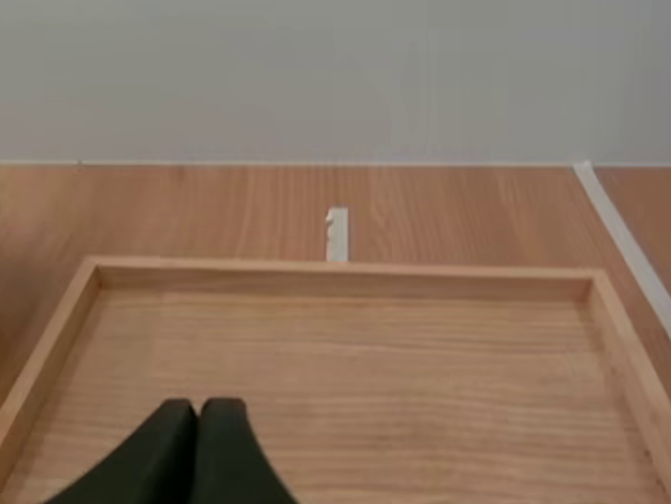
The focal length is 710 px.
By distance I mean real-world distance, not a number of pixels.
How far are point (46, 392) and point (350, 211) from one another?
0.215m

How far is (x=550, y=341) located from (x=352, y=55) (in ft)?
0.715

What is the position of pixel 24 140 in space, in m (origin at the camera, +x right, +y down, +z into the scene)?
(-0.221, -0.079, 0.481)

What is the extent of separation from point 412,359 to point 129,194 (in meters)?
0.236

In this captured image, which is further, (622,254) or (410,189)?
(410,189)

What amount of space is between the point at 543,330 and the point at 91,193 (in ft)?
0.974

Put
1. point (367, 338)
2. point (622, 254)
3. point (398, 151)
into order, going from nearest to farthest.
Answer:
point (367, 338), point (622, 254), point (398, 151)

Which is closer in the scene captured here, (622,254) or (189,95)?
(622,254)

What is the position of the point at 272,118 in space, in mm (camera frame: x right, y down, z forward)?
(-43, -90, 469)

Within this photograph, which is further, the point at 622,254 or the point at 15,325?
the point at 622,254

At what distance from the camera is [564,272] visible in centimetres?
34.9

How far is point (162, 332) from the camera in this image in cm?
33.1

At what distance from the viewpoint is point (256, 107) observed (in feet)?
1.524

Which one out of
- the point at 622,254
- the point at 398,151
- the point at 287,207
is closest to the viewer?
the point at 622,254

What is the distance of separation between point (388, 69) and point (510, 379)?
0.224 meters

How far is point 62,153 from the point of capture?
48.7cm

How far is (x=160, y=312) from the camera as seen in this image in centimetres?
34.3

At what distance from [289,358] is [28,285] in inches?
6.32

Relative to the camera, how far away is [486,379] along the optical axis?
309 mm

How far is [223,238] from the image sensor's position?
0.413 meters

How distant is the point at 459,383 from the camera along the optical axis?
307 millimetres

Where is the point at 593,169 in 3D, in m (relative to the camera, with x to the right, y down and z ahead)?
(0.171, -0.055, 0.481)

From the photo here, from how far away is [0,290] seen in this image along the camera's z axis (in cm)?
36.9
